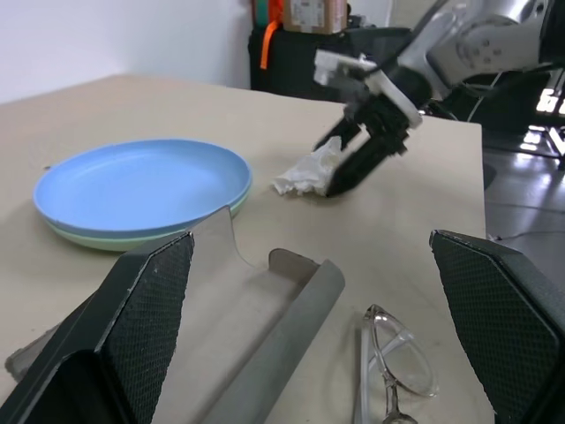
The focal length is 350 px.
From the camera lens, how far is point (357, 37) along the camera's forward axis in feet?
3.637

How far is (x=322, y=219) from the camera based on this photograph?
1.064ft

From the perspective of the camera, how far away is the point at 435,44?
291 mm

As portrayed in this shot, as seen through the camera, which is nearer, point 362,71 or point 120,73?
point 362,71

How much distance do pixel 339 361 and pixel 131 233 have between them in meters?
0.160

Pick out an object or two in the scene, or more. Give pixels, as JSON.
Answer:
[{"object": "wire-framed glasses", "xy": [395, 367]}]

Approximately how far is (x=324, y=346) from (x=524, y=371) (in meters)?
0.156

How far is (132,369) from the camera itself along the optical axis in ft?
0.208

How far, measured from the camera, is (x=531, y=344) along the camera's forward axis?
0.061 m

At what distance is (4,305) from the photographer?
224mm

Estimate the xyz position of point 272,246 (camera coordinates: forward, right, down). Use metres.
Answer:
(0.287, -0.009, 0.029)

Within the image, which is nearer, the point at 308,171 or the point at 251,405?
the point at 251,405

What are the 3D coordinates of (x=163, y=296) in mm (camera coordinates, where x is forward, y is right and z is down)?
(79, -27, 19)

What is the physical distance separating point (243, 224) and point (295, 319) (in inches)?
5.37

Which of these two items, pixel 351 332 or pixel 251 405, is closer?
pixel 251 405

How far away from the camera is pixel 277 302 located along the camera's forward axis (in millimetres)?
236

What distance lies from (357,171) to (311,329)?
168 mm

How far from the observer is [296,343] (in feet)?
0.614
